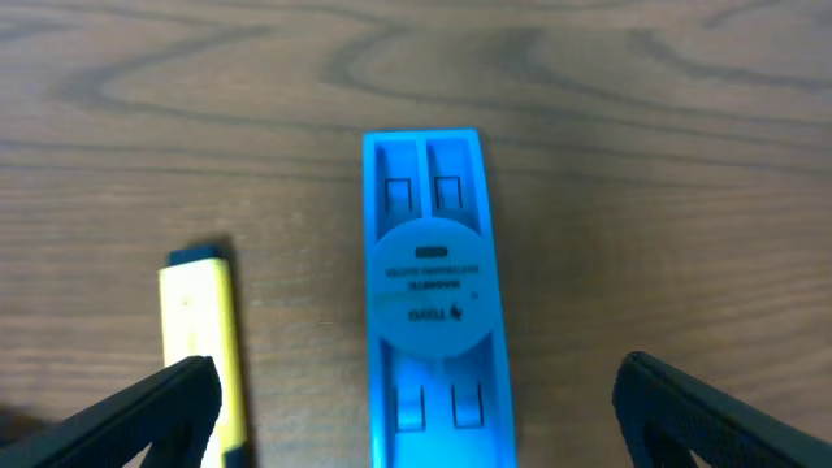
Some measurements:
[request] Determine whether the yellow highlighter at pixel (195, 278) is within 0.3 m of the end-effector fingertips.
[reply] Yes.
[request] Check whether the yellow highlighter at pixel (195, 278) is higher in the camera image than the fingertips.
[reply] Yes.
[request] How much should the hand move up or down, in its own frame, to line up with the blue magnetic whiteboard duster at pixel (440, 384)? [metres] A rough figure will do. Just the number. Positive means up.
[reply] -0.05
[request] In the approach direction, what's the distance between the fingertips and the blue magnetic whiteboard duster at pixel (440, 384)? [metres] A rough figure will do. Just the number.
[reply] 0.05
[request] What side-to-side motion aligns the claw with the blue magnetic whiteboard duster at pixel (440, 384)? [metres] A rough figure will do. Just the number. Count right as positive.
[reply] 0.01
